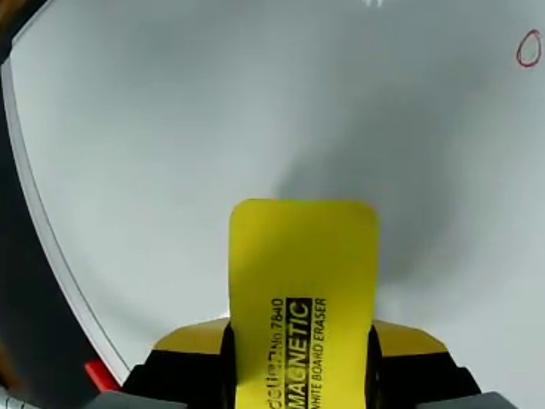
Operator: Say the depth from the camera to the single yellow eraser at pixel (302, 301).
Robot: Its depth is about 9.2 centimeters.
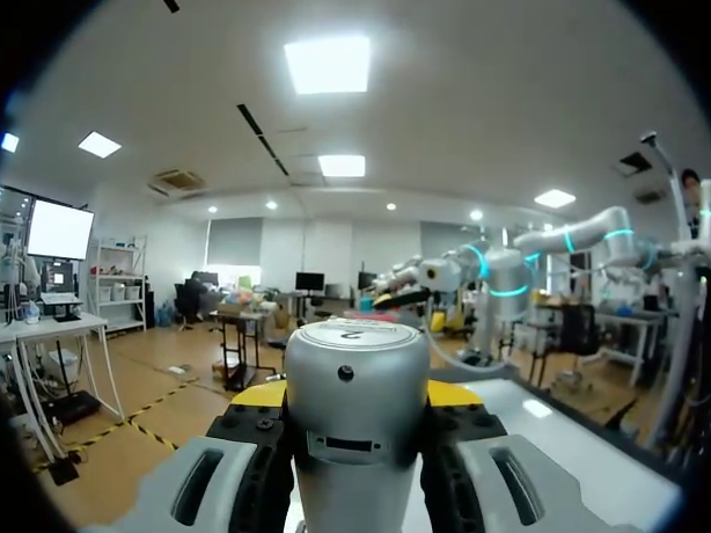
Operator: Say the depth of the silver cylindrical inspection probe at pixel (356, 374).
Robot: Its depth is about 6.7 centimeters.
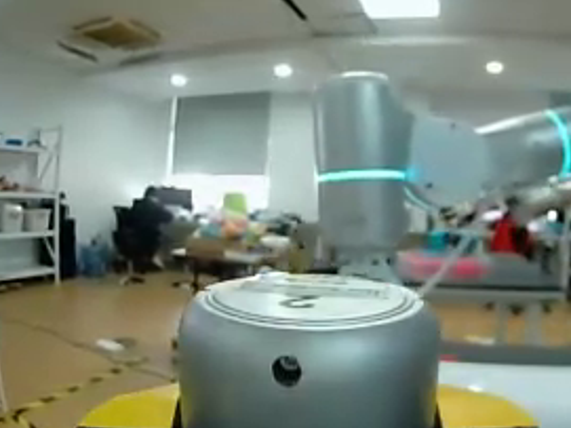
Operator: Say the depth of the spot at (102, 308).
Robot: Its depth is about 366.0 centimeters.
